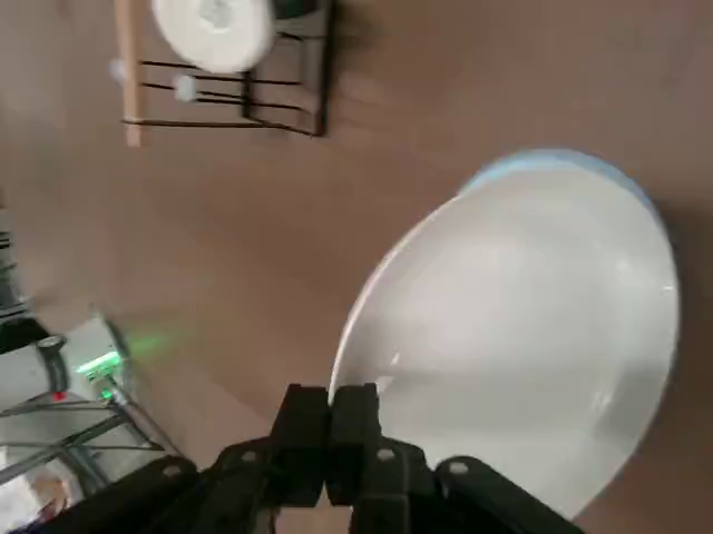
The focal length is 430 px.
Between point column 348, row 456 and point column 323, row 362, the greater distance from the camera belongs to point column 323, row 362.
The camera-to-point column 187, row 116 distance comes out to 623 millimeters.
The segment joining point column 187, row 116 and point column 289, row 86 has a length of 221 millimeters.
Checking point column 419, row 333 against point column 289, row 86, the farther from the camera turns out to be point column 289, row 86.
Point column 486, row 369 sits 186 millimeters from the camera.
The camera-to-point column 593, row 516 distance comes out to 390 millimeters.
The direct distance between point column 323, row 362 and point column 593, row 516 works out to 334 millimeters.
